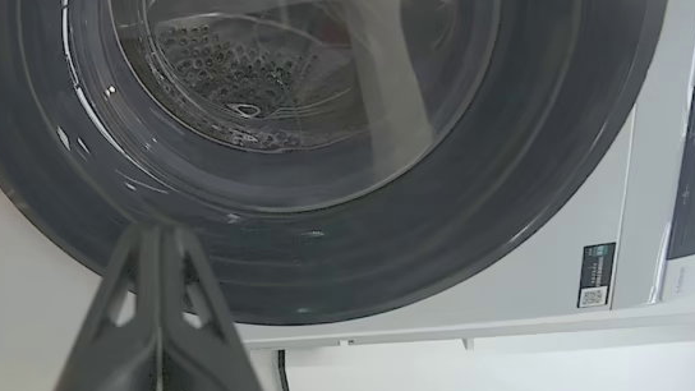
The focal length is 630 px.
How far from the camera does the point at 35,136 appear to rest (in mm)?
394

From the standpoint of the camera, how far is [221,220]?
1.487 ft

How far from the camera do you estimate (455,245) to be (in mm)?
462

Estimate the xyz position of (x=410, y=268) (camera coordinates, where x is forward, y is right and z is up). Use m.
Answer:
(0.469, 0.041, -0.051)

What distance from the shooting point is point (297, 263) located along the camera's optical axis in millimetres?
471

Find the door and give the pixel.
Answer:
(576, 13)

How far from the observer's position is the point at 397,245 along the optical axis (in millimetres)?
468

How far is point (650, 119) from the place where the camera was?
43.2 centimetres

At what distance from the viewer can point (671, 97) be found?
1.392ft

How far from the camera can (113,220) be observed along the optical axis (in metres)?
0.433

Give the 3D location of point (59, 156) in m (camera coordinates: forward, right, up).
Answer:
(0.405, -0.195, 0.024)
